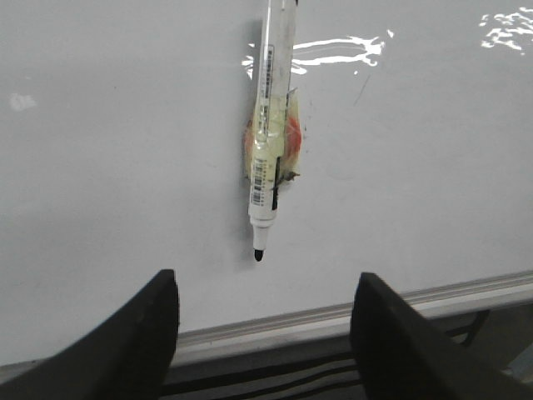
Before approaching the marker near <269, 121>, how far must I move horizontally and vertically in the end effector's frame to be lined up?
right by 0.3 centimeters, up by 3.1 centimeters
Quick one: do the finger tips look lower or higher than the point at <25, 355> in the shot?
higher
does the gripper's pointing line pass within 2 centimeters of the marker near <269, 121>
no
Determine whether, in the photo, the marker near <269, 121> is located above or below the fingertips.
above
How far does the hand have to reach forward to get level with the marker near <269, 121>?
9.5 centimeters
